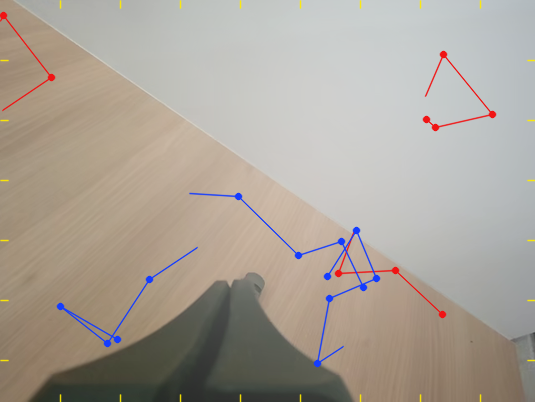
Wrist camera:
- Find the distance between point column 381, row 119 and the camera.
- 41.5 cm.
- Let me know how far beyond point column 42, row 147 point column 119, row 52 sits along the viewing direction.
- 11.1 cm.
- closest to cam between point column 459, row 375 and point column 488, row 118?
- Point column 488, row 118.
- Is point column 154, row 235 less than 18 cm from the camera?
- No.
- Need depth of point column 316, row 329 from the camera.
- 41.6 cm.
